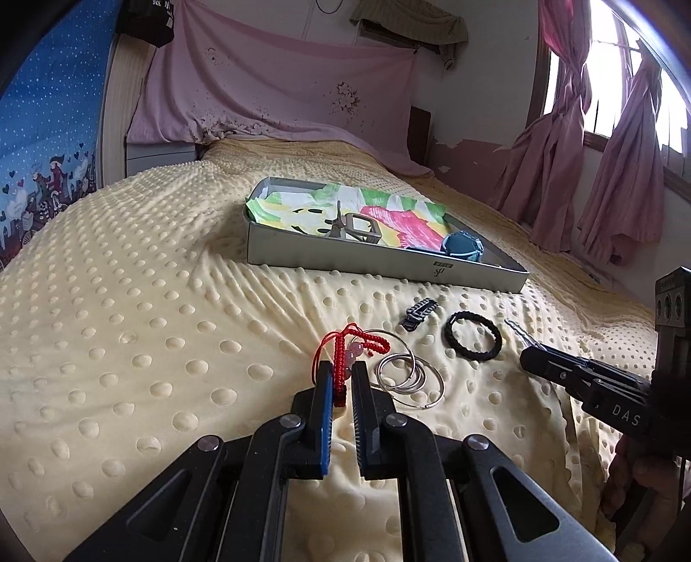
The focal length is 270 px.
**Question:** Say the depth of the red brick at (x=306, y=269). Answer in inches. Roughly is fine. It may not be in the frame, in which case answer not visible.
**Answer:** not visible

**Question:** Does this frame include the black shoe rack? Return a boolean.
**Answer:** False

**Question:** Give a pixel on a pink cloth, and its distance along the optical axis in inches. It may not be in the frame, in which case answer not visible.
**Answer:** (x=276, y=81), 46 inches

